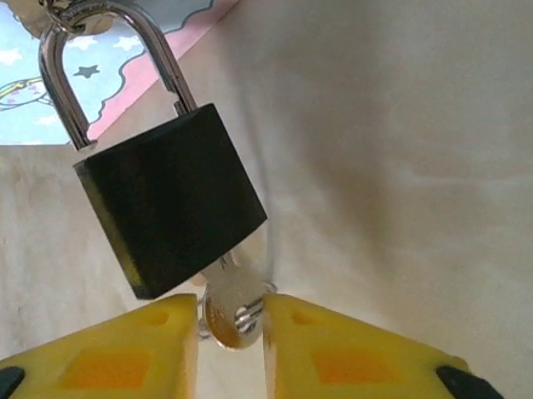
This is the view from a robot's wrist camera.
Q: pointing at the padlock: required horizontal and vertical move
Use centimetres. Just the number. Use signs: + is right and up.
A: -1.1, 2.4
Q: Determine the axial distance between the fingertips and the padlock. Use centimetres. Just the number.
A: 0.7
